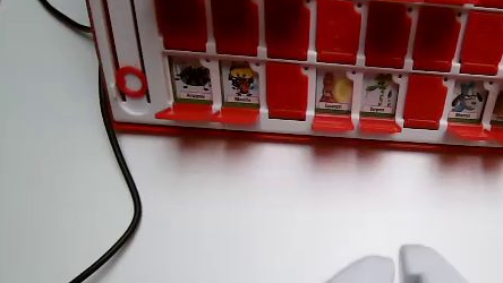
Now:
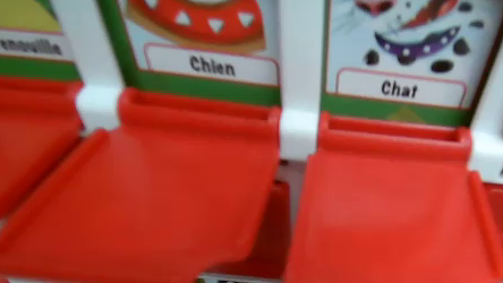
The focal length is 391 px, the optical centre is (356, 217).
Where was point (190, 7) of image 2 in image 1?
out of view
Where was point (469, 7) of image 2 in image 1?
out of view
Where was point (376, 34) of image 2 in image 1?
out of view
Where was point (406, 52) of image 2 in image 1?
out of view
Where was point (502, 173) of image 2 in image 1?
out of view
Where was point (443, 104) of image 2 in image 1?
out of view
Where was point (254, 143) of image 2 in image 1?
out of view
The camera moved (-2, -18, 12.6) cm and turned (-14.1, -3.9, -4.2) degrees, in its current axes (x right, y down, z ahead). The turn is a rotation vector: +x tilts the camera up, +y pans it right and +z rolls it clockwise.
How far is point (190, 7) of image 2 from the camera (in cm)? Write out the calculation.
In image 1: out of view, so can't triangulate
Depth by eye ≈ 5.8 cm
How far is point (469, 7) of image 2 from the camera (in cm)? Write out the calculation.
In image 1: out of view, so can't triangulate
Depth by eye ≈ 5.6 cm
